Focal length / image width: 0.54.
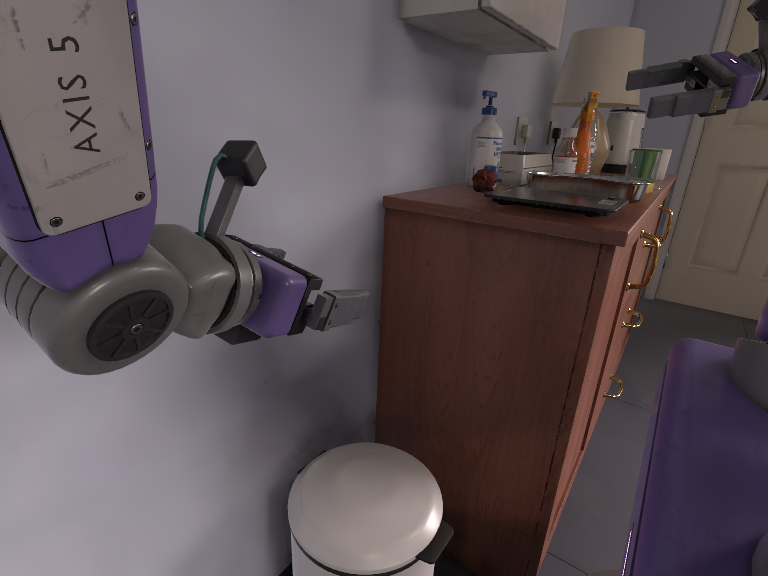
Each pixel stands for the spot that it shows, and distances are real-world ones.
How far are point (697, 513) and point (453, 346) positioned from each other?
0.589m

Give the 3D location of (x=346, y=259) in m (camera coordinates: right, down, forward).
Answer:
(-0.069, -0.053, 0.785)

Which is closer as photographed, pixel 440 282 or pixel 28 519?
pixel 28 519

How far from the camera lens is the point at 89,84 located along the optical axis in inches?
5.35

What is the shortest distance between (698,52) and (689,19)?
0.174 m

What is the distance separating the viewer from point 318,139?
25.86 inches

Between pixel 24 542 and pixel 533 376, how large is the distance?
712mm

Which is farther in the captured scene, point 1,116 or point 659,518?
point 659,518

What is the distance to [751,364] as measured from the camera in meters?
0.338

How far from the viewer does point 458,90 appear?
97.4 centimetres

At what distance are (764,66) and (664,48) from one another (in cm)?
219.8

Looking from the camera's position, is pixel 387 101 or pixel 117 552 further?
pixel 387 101

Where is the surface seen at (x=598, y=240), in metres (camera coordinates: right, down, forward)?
(0.309, -0.068, 0.609)

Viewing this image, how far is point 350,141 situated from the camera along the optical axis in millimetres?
717

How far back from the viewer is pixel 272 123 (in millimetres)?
581

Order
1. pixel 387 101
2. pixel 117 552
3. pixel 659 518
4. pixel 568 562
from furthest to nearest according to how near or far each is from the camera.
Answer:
pixel 568 562, pixel 387 101, pixel 117 552, pixel 659 518

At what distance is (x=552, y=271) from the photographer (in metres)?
0.669

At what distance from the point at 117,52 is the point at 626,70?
4.804 ft

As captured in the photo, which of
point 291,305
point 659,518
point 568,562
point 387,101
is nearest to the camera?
point 659,518

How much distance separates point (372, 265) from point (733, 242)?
245.3 centimetres

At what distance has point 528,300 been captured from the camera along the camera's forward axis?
70.4 cm

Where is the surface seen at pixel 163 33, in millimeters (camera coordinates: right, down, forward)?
(-231, -266, 443)

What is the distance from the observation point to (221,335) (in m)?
0.325
